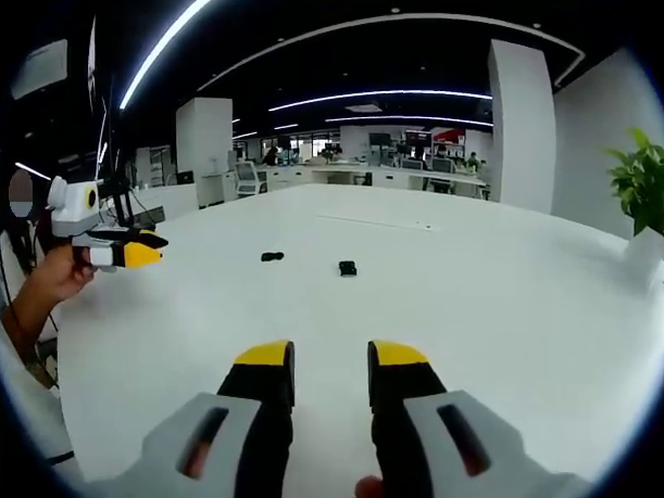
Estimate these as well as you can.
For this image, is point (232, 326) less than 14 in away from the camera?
Yes.
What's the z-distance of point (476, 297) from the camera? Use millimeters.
Around 216 mm.
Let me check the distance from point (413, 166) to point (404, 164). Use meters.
About 0.159 m, straight-line.
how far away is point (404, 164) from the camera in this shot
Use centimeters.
Point (404, 164) sits about 363.8 cm away.
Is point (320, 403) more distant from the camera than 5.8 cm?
Yes.
